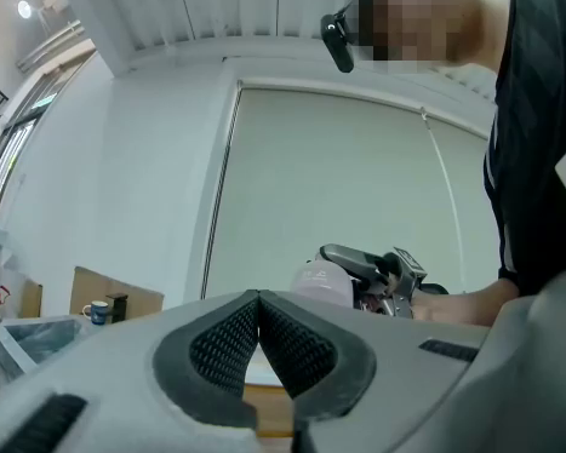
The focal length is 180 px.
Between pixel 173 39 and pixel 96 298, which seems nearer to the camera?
pixel 96 298

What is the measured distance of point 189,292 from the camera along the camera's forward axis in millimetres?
759

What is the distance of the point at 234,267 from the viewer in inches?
38.57

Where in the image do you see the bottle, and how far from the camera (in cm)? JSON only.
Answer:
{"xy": [319, 281], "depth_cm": 21.8}

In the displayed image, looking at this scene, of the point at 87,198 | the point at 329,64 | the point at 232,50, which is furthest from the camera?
the point at 329,64

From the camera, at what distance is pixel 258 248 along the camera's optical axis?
1.02m

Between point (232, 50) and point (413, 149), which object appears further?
point (413, 149)

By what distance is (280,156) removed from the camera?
116.1cm

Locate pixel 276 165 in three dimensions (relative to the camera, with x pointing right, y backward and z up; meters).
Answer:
(-0.034, -1.145, 0.398)

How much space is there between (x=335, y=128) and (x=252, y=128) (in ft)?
2.07

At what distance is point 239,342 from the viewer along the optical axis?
8.8cm

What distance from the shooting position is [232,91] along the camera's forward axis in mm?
1083

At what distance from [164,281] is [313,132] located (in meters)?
1.32

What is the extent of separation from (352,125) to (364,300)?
56.21 inches

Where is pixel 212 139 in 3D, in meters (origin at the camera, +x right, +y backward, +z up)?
(-0.383, -0.886, 0.479)

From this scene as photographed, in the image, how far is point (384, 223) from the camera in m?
1.16

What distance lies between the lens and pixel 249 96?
125.9 cm

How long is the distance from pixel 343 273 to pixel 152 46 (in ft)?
7.47
